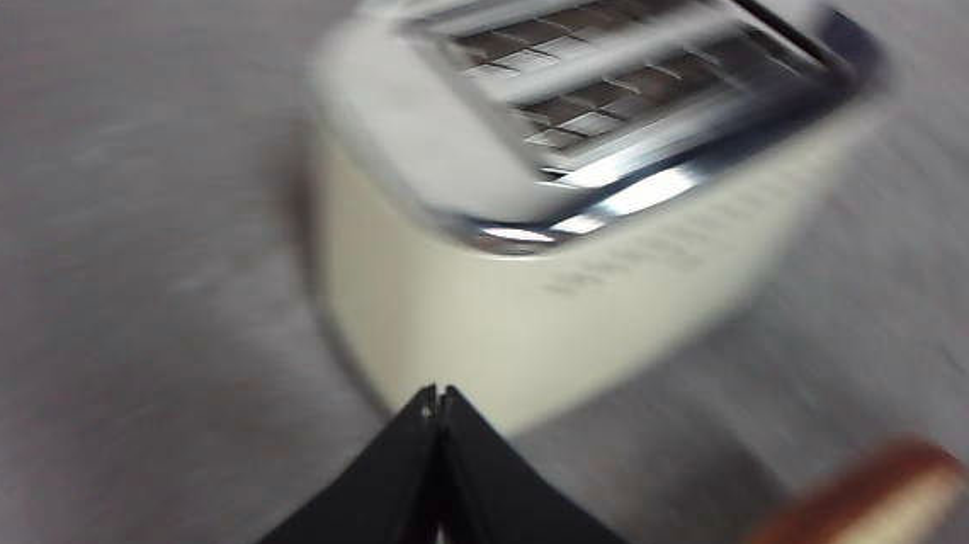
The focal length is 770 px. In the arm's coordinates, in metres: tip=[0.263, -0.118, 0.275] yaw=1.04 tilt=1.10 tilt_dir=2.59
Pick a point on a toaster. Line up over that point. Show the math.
Toaster: pixel (561, 187)
Where the gripper would land: below the picture
Offset right in the picture ≈ 0.047 m
Offset up in the picture ≈ 0.146 m
Picture right, in the arm's axes = (cos(yaw), sin(yaw)) = (cos(1.04), sin(1.04)) = (0.506, 0.862)
Picture up, in the arm's axes = (-sin(yaw), cos(yaw)) = (-0.862, 0.506)
Move = offset right × picture right + offset up × picture up = 0.047 × (0.506, 0.862) + 0.146 × (-0.862, 0.506) = (-0.102, 0.114) m
Target = tip + move = (0.263, -0.118) + (-0.102, 0.114) = (0.161, -0.004) m
Length of the move = √((-0.102)² + 0.114²) = 0.153 m
Lined up before the move (within 0.02 m)? 0.153 ≥ 0.02, so no
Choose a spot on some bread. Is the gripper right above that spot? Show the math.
Bread: pixel (876, 500)
Where the gripper would land: below the picture
Offset right in the picture ≈ 0.161 m
Offset up in the picture ≈ 0.061 m
Picture right, in the arm's axes = (cos(yaw), sin(yaw)) = (cos(1.04), sin(1.04)) = (0.506, 0.862)
Picture up, in the arm's axes = (-sin(yaw), cos(yaw)) = (-0.862, 0.506)
Move = offset right × picture right + offset up × picture up = 0.161 × (0.506, 0.862) + 0.061 × (-0.862, 0.506) = (0.029, 0.170) m
Target = tip + move = (0.263, -0.118) + (0.029, 0.170) = (0.292, 0.052) m
Length of the move = √(0.029² + 0.170²) = 0.172 m
Lined up (within 0.02 m)? 0.172 ≥ 0.02, so no
